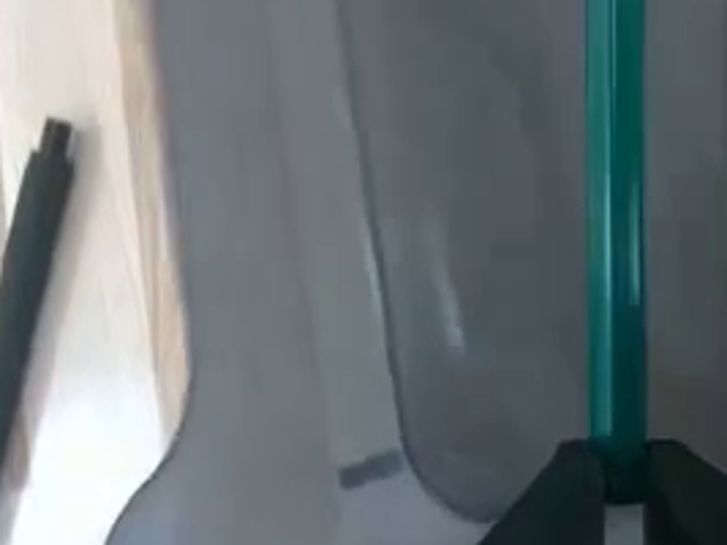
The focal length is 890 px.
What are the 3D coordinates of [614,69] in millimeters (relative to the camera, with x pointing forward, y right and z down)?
(103, 30, -24)

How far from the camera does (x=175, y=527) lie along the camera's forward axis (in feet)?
0.738

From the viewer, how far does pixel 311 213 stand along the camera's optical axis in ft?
0.708

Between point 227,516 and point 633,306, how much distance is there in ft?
0.468

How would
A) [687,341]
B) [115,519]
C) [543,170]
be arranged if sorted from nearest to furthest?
[687,341] → [543,170] → [115,519]

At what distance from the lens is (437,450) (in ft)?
0.630

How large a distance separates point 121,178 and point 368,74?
0.247 feet

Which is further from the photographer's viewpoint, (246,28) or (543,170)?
(246,28)

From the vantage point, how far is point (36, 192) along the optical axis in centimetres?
25.3

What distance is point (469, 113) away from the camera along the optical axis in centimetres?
19.7

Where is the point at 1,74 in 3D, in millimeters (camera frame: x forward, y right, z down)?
(273, -98, -55)

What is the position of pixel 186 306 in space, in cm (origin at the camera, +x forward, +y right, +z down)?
(23.1, -4.2, 0.9)

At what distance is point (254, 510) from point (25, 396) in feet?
0.255

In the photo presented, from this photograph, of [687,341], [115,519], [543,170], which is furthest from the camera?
[115,519]

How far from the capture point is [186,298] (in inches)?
9.12

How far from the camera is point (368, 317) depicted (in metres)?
0.204

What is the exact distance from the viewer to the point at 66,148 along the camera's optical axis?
256 mm

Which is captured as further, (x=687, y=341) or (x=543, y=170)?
(x=543, y=170)

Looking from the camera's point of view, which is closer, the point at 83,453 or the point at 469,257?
the point at 469,257

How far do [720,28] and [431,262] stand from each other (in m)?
0.078

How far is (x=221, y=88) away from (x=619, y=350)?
0.513 feet

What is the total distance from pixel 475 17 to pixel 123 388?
127 millimetres

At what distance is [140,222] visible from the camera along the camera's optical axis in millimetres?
242
